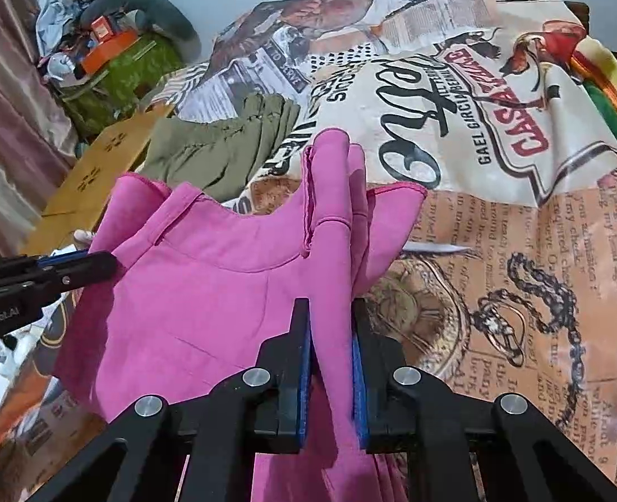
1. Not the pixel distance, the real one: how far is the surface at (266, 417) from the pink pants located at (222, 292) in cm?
10.5 cm
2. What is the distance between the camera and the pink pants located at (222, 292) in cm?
16.9 cm
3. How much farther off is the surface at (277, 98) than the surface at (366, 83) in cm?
10.5 cm
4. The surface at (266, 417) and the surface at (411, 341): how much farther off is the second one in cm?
12.6 cm
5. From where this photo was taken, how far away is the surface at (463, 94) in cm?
30.8 cm
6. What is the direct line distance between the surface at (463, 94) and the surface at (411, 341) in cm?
26.3 cm
